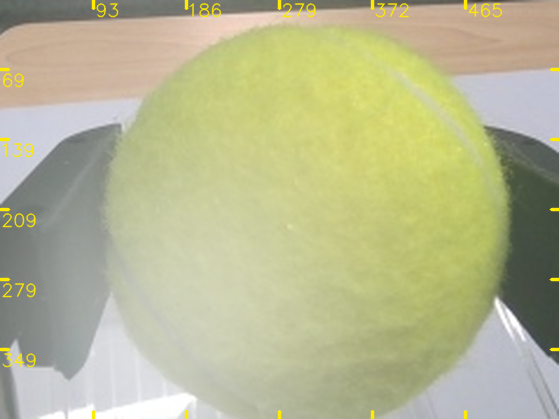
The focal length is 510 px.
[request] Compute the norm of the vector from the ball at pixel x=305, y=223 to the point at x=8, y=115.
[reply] about 26.4 centimetres
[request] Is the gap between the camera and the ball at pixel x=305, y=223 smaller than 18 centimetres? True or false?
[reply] true
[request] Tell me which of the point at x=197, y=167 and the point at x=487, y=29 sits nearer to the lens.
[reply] the point at x=197, y=167
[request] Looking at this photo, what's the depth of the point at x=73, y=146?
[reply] about 9.6 centimetres
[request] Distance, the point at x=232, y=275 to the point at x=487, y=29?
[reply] about 41.7 centimetres
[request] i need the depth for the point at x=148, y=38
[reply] about 35.8 centimetres
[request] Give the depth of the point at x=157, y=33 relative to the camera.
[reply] about 36.1 centimetres
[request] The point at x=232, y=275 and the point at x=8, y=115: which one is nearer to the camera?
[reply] the point at x=232, y=275
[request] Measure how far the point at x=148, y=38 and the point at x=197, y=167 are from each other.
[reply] about 31.4 centimetres
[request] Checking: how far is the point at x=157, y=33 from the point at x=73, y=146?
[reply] about 29.2 centimetres
